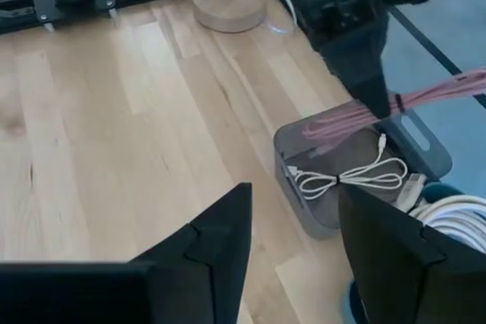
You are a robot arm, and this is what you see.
I want to know how far the translucent smoky plastic bin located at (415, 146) is from the camera. Reply in plain English.
From the lens, the translucent smoky plastic bin is about 44.1cm away.
What's the sideways correction so the jaws line up with the translucent smoky plastic bin? Reply in plain English.
The arm's lateral step to align the jaws with the translucent smoky plastic bin is 18.9cm to the right.
